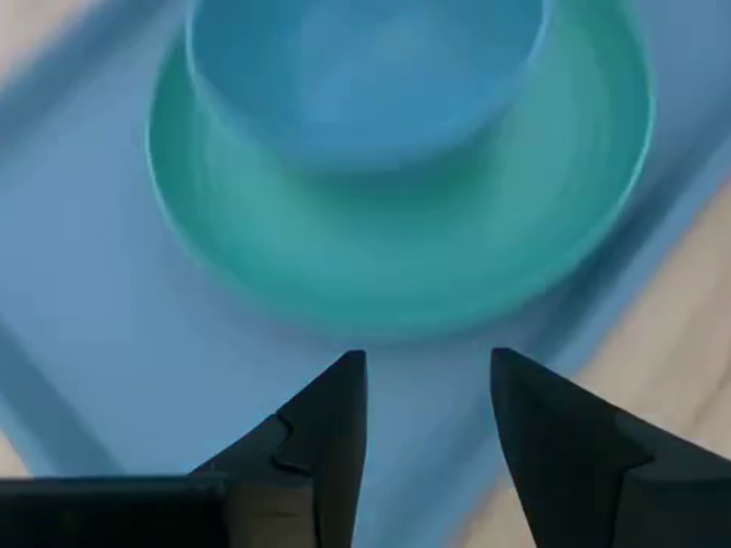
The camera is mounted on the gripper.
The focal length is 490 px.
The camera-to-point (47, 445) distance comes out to 223 millimeters.
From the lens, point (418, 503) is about 203 millimeters away.
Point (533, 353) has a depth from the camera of 214 millimeters.
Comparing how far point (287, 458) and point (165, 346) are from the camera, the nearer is point (287, 458).
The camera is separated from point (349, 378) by 90 millimeters.
